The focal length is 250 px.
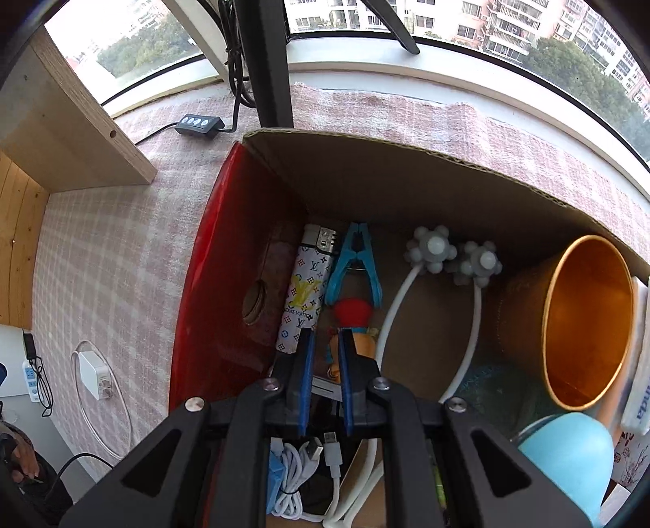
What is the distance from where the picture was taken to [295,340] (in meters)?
0.140

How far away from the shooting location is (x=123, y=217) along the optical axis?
0.199 meters

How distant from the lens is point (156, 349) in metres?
0.173

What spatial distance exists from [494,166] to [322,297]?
0.507ft

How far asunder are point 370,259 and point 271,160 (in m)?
0.075

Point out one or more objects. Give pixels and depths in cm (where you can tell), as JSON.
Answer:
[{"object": "patterned lighter", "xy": [302, 293], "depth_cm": 14.3}, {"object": "white massager", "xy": [434, 252], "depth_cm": 10.0}, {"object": "blue clip", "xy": [367, 258], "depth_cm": 13.7}, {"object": "blue ball", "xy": [569, 454]}, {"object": "orange cup", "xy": [585, 320]}]

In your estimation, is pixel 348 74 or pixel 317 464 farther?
pixel 348 74

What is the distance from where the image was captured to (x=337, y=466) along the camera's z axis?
4.54 inches

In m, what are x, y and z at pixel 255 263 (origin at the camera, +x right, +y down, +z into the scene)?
(-0.030, -0.003, 0.106)

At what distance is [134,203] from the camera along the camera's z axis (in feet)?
0.648

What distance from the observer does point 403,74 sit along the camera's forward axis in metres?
0.156

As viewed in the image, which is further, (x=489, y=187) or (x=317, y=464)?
(x=317, y=464)

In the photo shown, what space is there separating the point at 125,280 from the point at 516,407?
34.3 centimetres

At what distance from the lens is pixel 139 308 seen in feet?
0.593

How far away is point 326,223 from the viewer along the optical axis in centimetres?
14.6

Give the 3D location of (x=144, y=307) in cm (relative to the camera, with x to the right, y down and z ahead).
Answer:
(-16.2, 3.3, 18.0)

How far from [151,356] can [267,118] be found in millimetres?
210

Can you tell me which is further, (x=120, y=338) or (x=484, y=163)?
(x=120, y=338)
